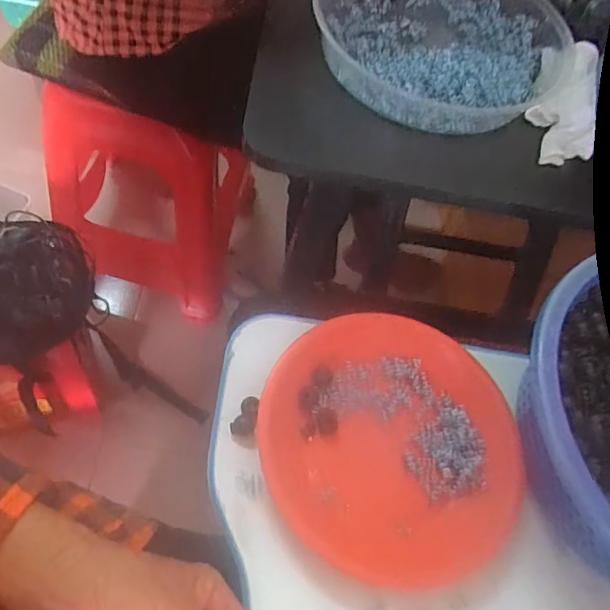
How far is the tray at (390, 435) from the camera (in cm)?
41.1
